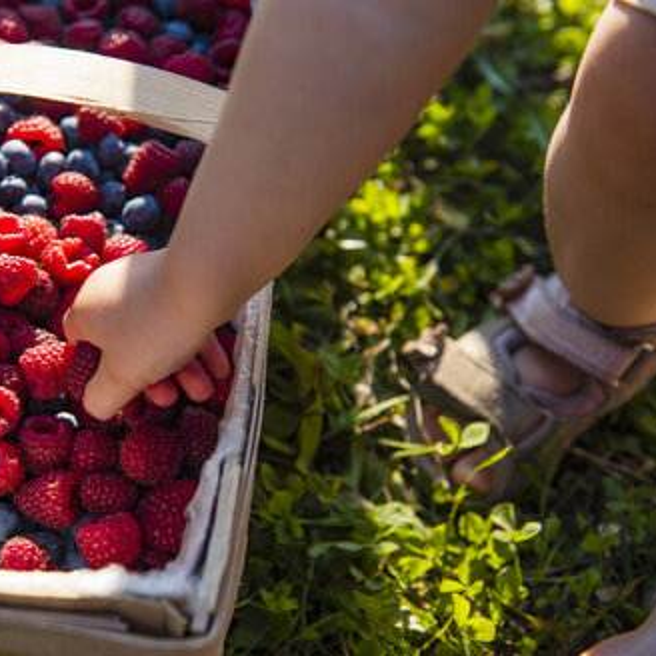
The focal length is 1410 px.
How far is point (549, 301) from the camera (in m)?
0.615
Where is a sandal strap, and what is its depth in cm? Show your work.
Location: (571, 333)
Endpoints: (517, 295), (629, 369)
Span in pixels = √((629 − 517)² + (369 − 295)²) = 134 px
True span ≈ 5.8 cm
Depth = focal length × true span ÷ span in pixels = 1410 × 5.8 ÷ 134 = 61.0 cm
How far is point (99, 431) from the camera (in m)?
0.510
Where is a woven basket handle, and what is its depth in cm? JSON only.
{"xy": [51, 81], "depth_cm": 49.1}
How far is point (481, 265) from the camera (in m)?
0.684
